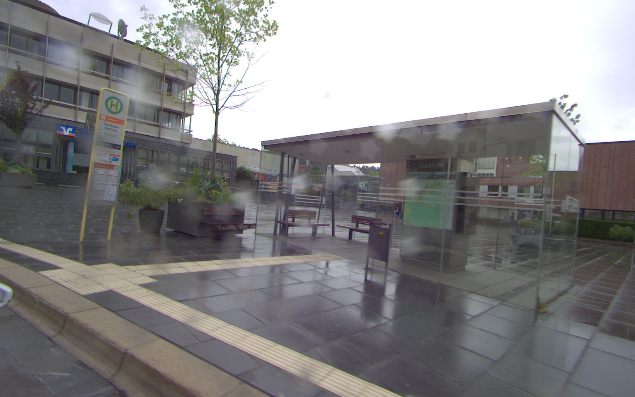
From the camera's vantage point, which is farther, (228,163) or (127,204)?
(228,163)

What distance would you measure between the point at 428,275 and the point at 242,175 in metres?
39.4

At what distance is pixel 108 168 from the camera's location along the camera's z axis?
6.68m

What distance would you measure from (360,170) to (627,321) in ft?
25.5

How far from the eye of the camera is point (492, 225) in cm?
4063

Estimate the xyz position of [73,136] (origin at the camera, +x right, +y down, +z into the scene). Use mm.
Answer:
(-20823, -5765, 27684)

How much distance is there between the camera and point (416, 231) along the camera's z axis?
7476mm

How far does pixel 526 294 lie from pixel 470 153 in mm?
2801

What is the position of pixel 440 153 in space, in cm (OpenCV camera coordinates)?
(264, -114, 710)

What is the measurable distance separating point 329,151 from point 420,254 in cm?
349

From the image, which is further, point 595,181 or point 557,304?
point 595,181

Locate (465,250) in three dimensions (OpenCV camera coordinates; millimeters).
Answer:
(3301, 931, 7332)

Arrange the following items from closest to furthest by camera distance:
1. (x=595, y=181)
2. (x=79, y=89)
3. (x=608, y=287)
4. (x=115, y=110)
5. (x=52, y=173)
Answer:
1. (x=115, y=110)
2. (x=608, y=287)
3. (x=52, y=173)
4. (x=79, y=89)
5. (x=595, y=181)

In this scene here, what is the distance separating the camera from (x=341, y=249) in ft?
28.6

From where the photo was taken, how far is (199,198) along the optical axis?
28.0 feet

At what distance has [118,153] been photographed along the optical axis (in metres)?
6.82

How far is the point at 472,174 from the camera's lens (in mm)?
6971

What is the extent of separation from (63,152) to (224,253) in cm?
2791

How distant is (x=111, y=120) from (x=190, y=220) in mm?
2842

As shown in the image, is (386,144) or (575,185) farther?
(575,185)

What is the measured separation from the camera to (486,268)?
26.5 ft

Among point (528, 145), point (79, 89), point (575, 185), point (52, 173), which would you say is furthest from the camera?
point (575, 185)

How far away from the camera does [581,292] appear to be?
6.34 m
